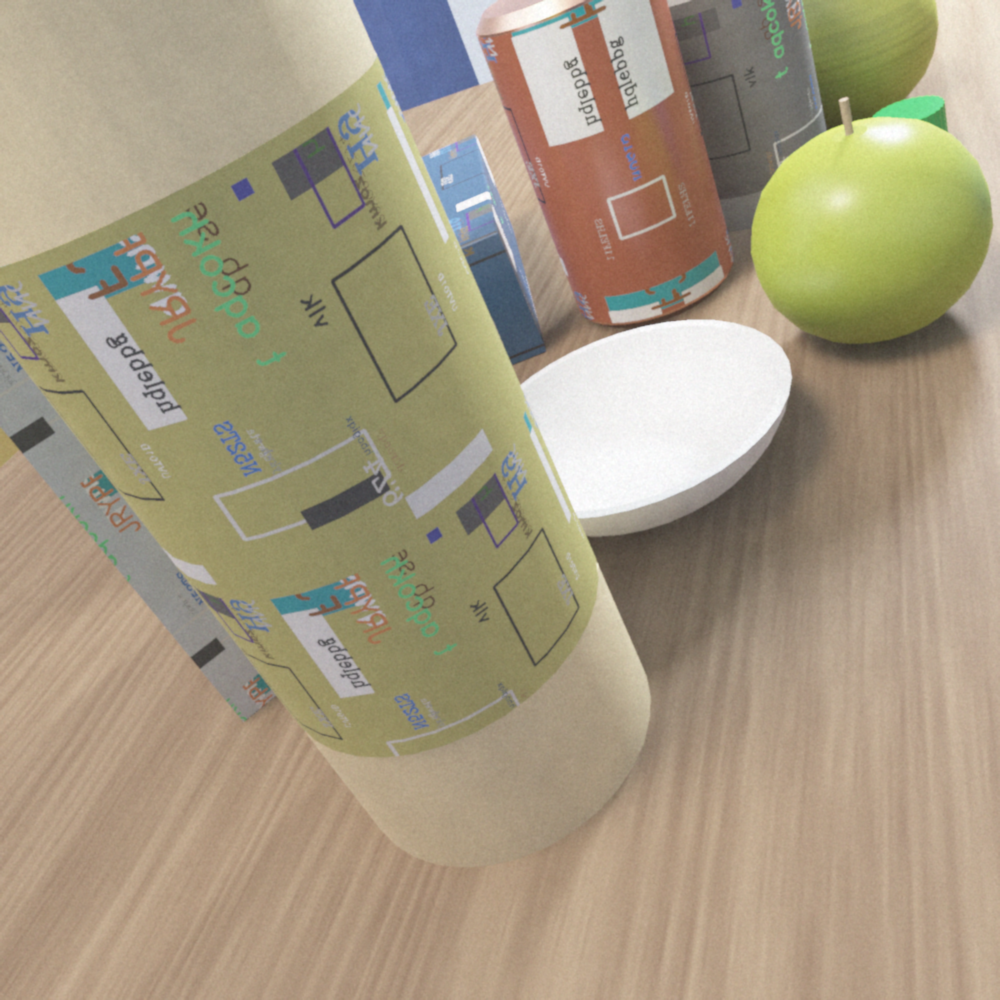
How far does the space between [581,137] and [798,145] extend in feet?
0.368

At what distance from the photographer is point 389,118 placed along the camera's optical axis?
145mm

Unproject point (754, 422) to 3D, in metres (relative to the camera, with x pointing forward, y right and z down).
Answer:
(0.278, 0.075, -0.023)

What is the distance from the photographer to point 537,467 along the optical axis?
0.586 feet

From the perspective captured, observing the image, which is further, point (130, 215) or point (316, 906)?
point (316, 906)

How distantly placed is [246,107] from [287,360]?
3.4cm

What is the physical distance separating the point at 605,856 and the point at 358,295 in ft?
0.415

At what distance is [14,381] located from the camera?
0.215m

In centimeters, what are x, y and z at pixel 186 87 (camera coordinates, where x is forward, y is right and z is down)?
(11.8, -3.9, -5.2)

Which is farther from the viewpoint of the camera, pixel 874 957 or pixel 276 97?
pixel 874 957

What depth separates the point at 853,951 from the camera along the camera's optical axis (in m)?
0.164

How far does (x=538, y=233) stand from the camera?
0.497 metres

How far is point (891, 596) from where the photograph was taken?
0.724 feet

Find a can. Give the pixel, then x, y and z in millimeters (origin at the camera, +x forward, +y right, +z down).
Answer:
(611, 152), at (328, 39, -121)

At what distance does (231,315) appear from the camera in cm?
13.2

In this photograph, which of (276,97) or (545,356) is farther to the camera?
(545,356)

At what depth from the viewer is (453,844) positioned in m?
0.202

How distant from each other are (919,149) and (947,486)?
0.097 m
